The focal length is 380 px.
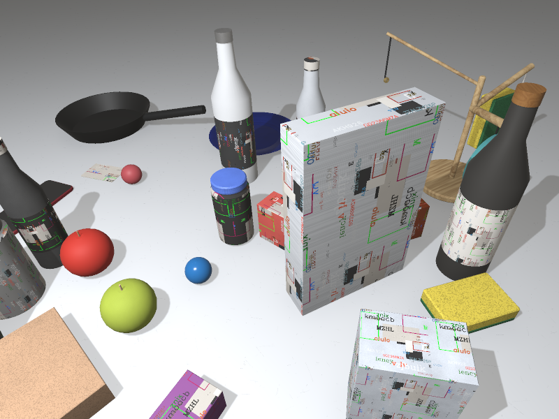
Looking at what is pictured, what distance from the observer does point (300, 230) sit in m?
0.462

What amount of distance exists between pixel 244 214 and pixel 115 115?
662 mm

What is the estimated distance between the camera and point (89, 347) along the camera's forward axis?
539 millimetres

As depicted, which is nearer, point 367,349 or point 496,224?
point 367,349

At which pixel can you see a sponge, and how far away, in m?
(470, 302), 0.543 m

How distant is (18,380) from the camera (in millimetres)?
466

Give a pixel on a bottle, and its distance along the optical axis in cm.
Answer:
[490, 191], 49.1 cm

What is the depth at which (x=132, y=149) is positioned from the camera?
37.29 inches

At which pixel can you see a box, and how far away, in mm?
(409, 368), 334 mm

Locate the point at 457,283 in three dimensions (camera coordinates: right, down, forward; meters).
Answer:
(0.264, 0.109, 0.570)

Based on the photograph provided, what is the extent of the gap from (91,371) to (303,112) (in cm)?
56.8

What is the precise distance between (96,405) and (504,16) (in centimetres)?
207.5

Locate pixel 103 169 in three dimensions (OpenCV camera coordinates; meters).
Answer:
(-0.404, -0.092, 0.883)

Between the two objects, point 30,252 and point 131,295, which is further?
point 30,252

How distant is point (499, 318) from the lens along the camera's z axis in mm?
530

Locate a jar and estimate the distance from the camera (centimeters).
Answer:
(232, 205), 61.7 centimeters

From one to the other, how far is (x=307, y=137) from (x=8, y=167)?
444mm

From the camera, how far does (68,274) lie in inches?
25.34

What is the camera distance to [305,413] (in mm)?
463

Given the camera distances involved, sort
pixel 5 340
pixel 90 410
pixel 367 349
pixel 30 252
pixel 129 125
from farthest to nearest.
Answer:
1. pixel 129 125
2. pixel 30 252
3. pixel 5 340
4. pixel 90 410
5. pixel 367 349

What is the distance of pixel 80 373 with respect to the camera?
1.539 feet
